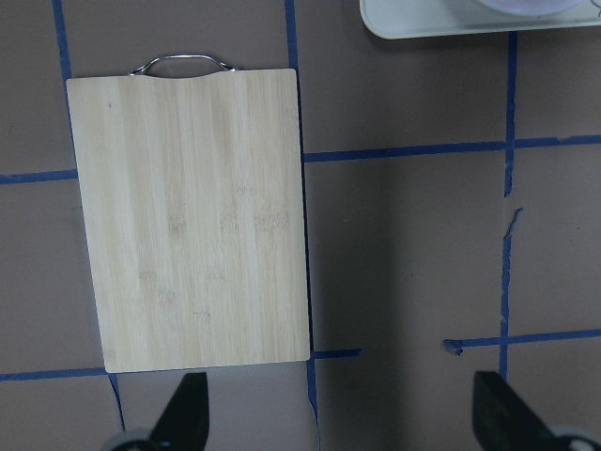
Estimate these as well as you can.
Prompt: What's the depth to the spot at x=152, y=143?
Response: 19 in

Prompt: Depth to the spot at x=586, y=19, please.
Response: 18 in

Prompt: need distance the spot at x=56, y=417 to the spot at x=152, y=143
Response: 14 in

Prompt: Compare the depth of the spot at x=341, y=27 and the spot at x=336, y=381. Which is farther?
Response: the spot at x=336, y=381

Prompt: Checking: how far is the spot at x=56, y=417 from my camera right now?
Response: 21 in

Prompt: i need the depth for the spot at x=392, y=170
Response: 19 in

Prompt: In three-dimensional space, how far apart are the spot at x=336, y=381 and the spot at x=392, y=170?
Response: 10 in

